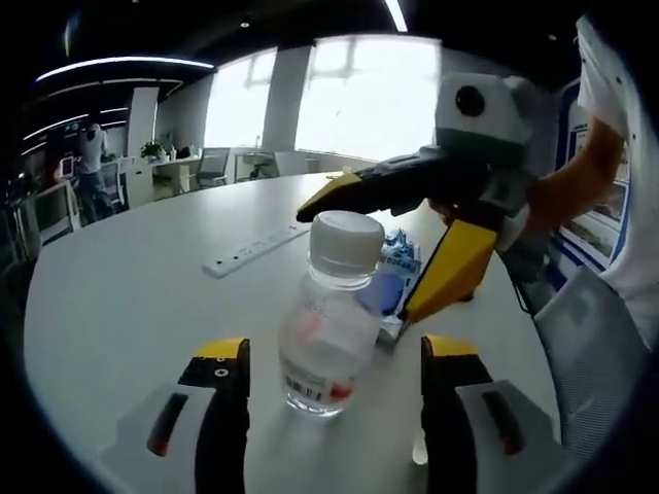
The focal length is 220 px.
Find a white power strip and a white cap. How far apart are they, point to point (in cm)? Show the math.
White power strip: pixel (232, 261), depth ≈ 36.3 cm
White cap: pixel (346, 241), depth ≈ 8.3 cm
Offset across the image ≈ 19.6 cm
Depth offset = 36.3 − 8.3 = 28.0 cm
Distance = √(offset across the image² + depth offset²) = √(19.6² + 28.0²) = 34.2 cm
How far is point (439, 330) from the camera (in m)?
0.28
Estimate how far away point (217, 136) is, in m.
3.31
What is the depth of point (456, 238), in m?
0.09
